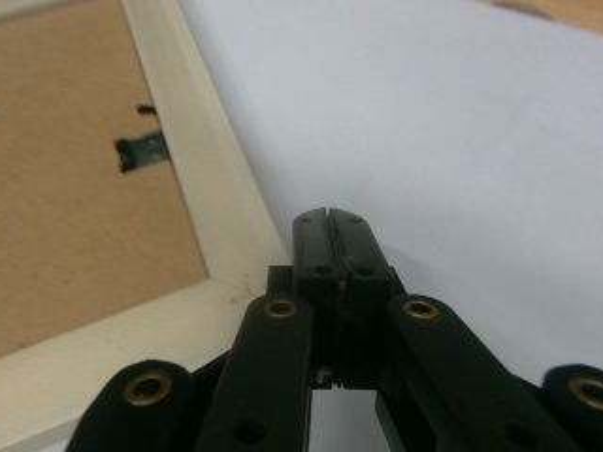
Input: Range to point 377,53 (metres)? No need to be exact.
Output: 0.19
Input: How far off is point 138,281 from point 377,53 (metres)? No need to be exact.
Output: 0.14
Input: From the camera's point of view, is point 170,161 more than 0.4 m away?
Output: no
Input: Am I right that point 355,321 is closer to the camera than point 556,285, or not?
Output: yes
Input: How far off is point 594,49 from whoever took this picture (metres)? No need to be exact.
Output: 0.19
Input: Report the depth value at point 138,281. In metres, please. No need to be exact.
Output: 0.14
